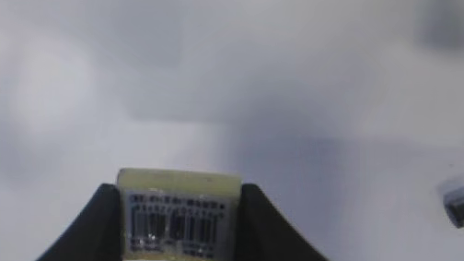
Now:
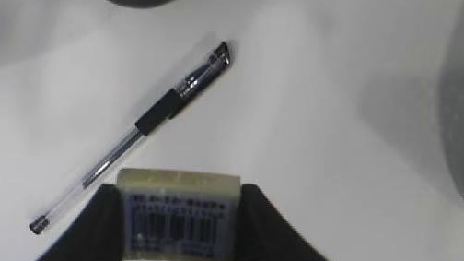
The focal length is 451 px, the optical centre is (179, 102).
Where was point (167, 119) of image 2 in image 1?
out of view
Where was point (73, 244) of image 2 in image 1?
on the gripper
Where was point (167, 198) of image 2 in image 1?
moved
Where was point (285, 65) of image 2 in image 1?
out of view
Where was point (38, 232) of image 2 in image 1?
[460, 227]
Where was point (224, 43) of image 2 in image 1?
out of view
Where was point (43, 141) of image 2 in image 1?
out of view
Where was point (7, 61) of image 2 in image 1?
out of view
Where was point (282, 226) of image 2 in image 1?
on the gripper
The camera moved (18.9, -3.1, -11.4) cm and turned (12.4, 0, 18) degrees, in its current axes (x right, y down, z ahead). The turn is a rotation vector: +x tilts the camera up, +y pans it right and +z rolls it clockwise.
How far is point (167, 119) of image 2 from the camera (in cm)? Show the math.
Same point in image 1: out of view, so can't triangulate
Depth by eye ~ 26.0 cm
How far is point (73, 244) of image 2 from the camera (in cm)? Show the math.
Same point in image 1: it moves with the camera, so can't triangulate
Depth by eye ~ 8.6 cm
